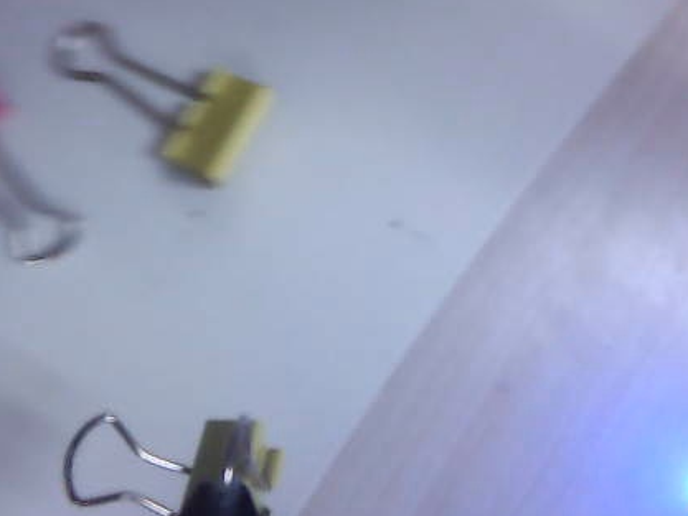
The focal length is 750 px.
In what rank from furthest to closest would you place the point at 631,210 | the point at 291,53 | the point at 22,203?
the point at 631,210 > the point at 291,53 > the point at 22,203

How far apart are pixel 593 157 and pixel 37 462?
213 millimetres

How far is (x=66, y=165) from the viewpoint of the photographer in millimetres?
171

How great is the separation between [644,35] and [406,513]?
0.554 ft

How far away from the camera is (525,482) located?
0.273 meters

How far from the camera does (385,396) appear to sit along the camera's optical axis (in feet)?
0.839

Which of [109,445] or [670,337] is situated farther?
[670,337]

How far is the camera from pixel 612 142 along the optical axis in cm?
28.5

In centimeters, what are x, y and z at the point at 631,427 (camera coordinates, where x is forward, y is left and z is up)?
(28.7, -10.4, -6.2)

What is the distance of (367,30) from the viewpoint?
0.195 m

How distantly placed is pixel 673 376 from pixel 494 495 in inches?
3.31

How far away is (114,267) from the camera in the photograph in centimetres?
17.5

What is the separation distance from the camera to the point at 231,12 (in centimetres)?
18.3

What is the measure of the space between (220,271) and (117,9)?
0.223ft

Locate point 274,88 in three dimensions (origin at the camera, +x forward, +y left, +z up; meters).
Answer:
(0.187, 0.018, 0.043)

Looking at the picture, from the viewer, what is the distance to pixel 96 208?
17.3 cm

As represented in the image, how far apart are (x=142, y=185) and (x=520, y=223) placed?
14.7cm

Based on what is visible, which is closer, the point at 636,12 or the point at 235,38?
the point at 235,38

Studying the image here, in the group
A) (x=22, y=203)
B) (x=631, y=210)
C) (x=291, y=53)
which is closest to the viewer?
(x=22, y=203)

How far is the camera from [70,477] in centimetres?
17.1

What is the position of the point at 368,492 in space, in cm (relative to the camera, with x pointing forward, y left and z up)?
(25.4, -0.8, -7.7)

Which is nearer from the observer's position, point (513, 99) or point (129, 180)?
point (129, 180)

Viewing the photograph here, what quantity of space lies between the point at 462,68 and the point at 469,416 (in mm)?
124
